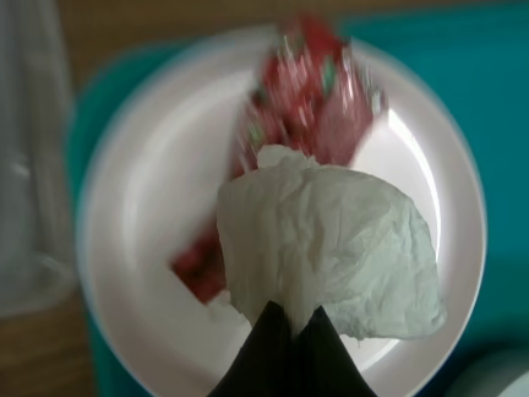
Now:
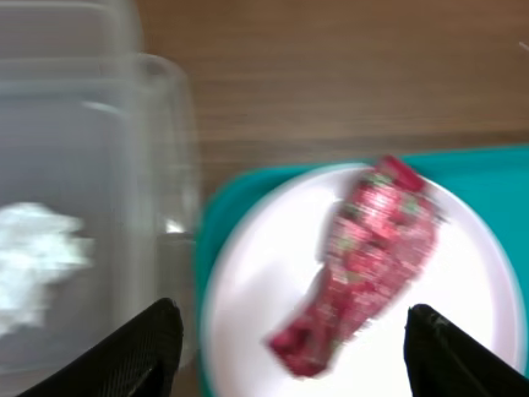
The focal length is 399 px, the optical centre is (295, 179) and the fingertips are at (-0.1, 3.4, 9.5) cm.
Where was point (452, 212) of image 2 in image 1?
[391, 88]
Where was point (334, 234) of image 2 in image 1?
[244, 128]
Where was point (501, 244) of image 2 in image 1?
[461, 129]
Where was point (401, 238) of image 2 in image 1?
[323, 122]
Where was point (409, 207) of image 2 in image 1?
[329, 79]
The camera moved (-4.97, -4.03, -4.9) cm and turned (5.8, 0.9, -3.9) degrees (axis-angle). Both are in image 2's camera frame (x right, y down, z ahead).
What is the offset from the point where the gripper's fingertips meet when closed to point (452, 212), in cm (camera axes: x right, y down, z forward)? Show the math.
Match in image 1: (391, 88)
Lens distortion: small
Without the rotation = (391, 88) rotated by (-5.8, -0.9, 3.9) degrees = (387, 136)
Parallax in y = 136 - 212 = -76 px
Pixels from centre = 136 - 179 = -43 px
Depth = (focal length * move down - pixels from centre * move ahead) / parallax = (399 * (-4.03) - (-43) * (-4.9)) / (-76) = (-1607.97 - 210.7) / (-76) = -1818.67 / (-76) = 23.9 cm
Right of the camera = (x - centre x) * depth / focal length = (452 - 295) * 23.9 / 399 = 9.4 cm
Down from the camera = (y - centre y) * depth / focal length = (212 - 179) * 23.9 / 399 = 2.0 cm
From the fingertips = (right, down, depth) - fingertips = (9.4, 2.0, 23.9) - (-0.1, 3.4, 9.5) = (9.5, -1.4, 14.4) cm
Between the fingers? no
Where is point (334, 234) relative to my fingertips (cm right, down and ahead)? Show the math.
Match in image 1: (244, 128)
Lens distortion: small
Without the rotation = (244, 128) rotated by (-5.8, -0.9, 3.9) degrees = (240, 165)
Parallax in x = 240 - 334 = -94 px
Pixels from centre = 240 - 295 = -55 px
Depth = (focal length * move right - pixels from centre * move ahead) / parallax = (399 * (-4.97) - (-55) * (-4.9)) / (-94) = (-1983.03 - 269.5) / (-94) = -2252.53 / (-94) = 24.0 cm
Right of the camera = (x - centre x) * depth / focal length = (334 - 295) * 24.0 / 399 = 2.3 cm
Down from the camera = (y - centre y) * depth / focal length = (234 - 179) * 24.0 / 399 = 3.3 cm
From the fingertips = (right, down, depth) - fingertips = (2.3, 3.3, 24.0) - (-0.1, 3.4, 9.5) = (2.4, -0.1, 14.5) cm
Between the fingers? no
